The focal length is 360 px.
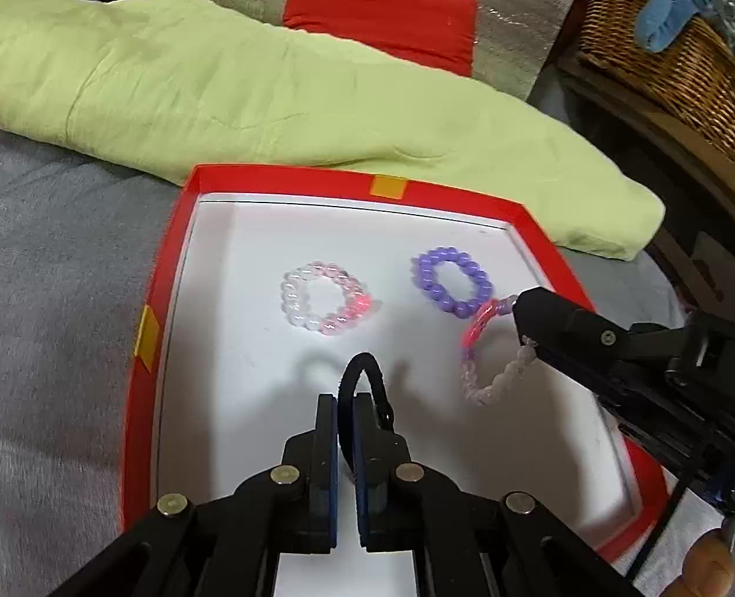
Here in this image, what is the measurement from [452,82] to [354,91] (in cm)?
13.5

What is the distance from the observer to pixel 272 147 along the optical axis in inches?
9.09

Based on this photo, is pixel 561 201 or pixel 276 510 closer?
pixel 276 510

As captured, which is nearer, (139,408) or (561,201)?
(139,408)

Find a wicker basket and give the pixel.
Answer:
[678, 63]

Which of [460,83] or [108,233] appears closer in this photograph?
[108,233]

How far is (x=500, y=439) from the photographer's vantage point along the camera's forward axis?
6.42 inches

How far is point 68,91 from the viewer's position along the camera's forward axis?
0.15m

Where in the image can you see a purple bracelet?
(451, 289)

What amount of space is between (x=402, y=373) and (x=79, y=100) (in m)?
0.28

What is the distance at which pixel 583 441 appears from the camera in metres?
0.18

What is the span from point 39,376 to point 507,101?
0.48 metres

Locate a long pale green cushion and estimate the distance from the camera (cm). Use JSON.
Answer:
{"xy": [234, 87], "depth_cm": 21.8}

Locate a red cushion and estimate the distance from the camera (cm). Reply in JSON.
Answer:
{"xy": [380, 25], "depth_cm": 56.9}

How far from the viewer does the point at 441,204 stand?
0.896 ft

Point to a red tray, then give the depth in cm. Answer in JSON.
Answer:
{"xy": [167, 285], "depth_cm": 15.4}

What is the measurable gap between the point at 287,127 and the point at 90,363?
19.9cm

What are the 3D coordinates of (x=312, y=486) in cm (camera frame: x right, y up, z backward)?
(-1.2, -4.4, -7.4)

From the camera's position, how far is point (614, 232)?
33.4 centimetres

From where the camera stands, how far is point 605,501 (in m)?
0.15

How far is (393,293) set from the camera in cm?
20.7

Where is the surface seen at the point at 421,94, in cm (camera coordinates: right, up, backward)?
(5.3, 18.6, -28.7)
